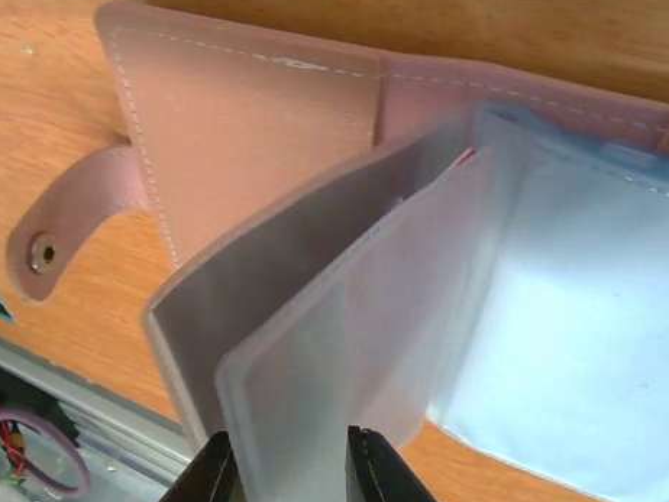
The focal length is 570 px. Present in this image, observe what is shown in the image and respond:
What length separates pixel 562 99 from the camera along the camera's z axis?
8.9 cm

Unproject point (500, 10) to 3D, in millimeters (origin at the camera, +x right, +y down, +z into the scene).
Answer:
(24, -35, 85)

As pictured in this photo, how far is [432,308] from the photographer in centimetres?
11.2

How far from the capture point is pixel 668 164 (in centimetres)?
8.6

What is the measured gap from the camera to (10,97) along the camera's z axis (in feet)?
0.499

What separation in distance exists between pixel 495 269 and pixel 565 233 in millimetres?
16

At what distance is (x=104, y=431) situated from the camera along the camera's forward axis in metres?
0.353

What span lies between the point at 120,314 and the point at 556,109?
0.183 meters

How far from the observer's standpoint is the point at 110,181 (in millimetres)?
147

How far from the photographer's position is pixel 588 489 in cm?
13.9

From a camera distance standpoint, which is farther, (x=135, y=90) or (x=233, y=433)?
(x=135, y=90)

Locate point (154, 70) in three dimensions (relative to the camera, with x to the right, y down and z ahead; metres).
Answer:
(-0.036, -0.036, 0.112)

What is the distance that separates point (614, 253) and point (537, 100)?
2.8 centimetres

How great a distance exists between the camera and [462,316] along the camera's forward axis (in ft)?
0.401

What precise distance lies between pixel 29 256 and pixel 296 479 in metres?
0.079

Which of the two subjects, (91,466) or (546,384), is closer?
(546,384)

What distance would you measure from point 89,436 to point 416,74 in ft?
1.219

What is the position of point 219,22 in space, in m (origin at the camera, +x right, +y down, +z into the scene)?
(-0.020, -0.040, 0.100)

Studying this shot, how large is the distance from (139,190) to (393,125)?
0.081m

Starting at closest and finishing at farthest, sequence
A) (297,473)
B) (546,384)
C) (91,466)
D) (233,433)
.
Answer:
(233,433) < (297,473) < (546,384) < (91,466)

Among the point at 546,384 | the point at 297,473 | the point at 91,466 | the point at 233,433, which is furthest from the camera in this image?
the point at 91,466

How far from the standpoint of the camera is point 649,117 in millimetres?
86

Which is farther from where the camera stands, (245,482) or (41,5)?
(41,5)
